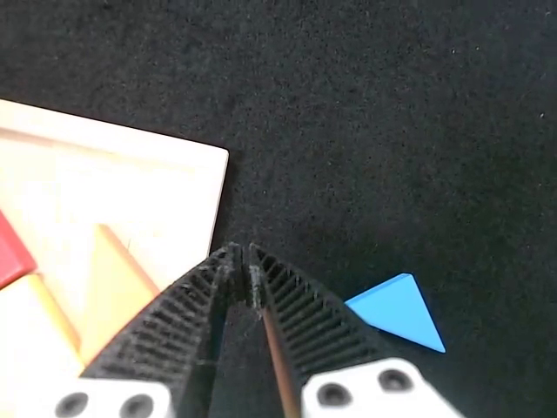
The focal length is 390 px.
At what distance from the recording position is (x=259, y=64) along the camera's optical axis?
6.56 inches

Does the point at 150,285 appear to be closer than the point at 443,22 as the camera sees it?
Yes

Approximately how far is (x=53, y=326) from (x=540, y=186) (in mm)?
205

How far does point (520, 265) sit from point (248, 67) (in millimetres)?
143

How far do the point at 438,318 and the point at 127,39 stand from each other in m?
0.172

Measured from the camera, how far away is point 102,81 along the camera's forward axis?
0.161 metres

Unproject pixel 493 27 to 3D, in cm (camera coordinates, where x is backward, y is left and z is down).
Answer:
(-17.7, -9.9, -7.9)

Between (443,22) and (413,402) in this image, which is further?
(443,22)

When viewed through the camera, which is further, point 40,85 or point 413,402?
point 40,85

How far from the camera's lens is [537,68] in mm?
177

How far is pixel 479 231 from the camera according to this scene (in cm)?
16.9

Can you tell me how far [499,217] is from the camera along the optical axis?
6.69 inches

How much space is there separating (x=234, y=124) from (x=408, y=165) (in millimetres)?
76

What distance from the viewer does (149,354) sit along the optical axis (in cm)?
8.8

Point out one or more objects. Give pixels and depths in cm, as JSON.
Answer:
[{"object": "light blue triangle", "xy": [397, 311], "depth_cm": 15.6}]

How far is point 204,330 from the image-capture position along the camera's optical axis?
0.095 metres

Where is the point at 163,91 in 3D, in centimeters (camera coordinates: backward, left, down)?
(-16.2, 4.5, -4.6)

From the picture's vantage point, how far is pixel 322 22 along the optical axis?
0.560 ft
